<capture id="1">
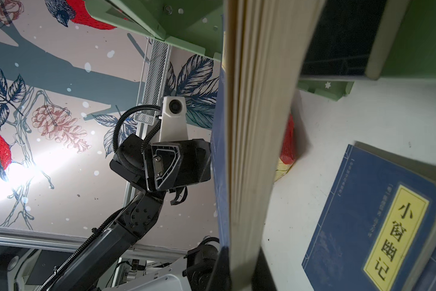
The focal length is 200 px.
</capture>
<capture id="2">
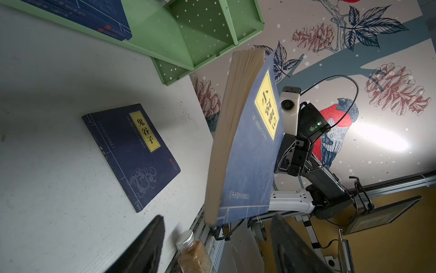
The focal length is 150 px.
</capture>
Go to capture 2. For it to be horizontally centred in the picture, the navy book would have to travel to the right.
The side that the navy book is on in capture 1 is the right.
